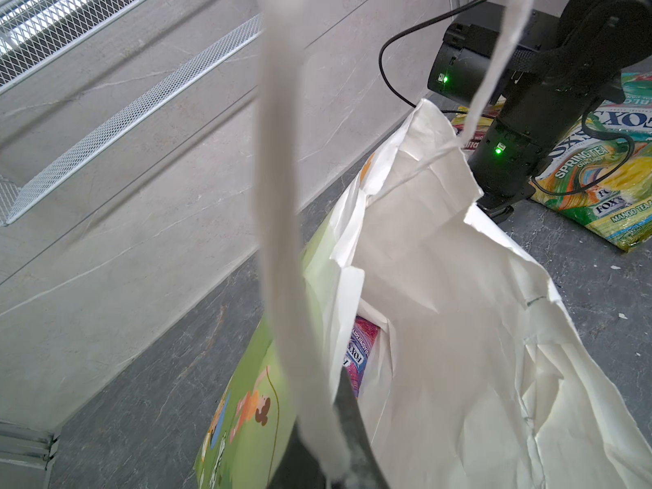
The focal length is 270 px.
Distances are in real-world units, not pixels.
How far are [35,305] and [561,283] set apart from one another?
0.730 m

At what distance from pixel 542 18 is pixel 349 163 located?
42.5 centimetres

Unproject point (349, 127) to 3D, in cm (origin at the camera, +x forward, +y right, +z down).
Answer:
(59.4, 5.1, -24.3)

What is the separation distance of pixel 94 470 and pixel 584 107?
71.3cm

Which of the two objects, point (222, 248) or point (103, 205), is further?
point (222, 248)

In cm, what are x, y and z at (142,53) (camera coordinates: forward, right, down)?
(37.7, -26.0, -25.3)

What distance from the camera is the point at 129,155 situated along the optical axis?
1.382ft

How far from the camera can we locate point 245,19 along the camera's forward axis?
1.371ft

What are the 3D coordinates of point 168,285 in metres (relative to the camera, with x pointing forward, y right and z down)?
(0.536, -0.303, 0.073)

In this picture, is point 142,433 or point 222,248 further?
point 222,248

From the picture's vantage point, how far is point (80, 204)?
16.45 inches

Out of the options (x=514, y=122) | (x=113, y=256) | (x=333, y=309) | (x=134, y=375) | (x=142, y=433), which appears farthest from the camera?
(x=134, y=375)

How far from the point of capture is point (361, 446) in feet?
0.205

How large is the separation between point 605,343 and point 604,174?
170mm

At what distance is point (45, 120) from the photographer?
359mm

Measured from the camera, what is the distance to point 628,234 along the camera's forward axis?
0.894 ft

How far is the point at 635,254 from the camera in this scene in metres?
0.274

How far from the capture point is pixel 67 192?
0.404 m

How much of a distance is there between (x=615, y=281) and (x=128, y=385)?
2.307 ft

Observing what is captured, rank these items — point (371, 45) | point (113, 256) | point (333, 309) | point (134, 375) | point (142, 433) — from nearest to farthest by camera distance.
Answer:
point (333, 309), point (142, 433), point (113, 256), point (134, 375), point (371, 45)

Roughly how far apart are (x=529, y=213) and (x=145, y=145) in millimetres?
565

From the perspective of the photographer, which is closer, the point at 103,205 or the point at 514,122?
the point at 514,122

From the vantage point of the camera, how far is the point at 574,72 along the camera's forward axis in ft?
0.577
